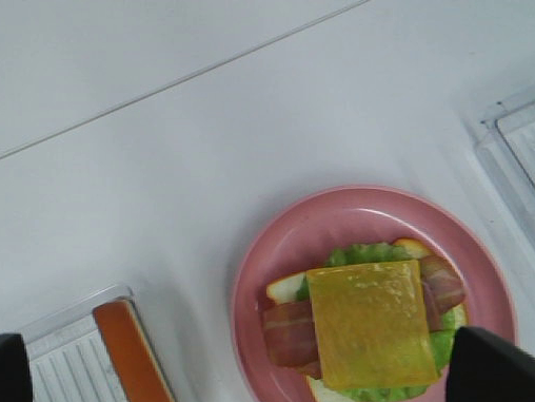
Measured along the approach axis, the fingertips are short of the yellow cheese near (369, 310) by 22.8cm.
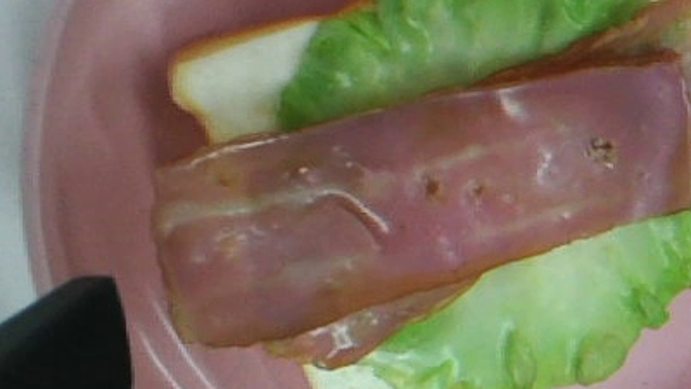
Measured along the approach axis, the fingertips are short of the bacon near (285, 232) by 6.0cm.
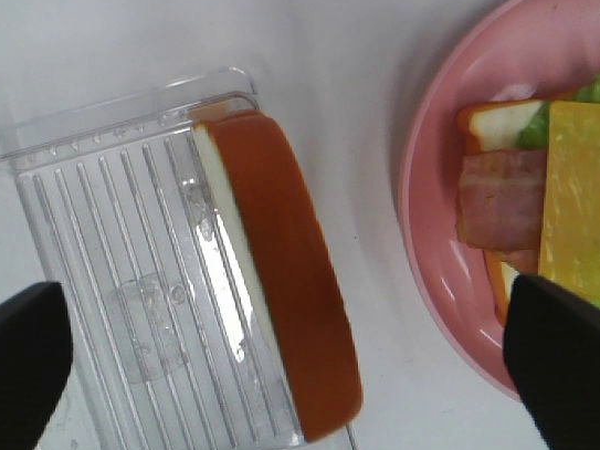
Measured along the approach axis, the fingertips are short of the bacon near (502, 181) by 12.1cm.
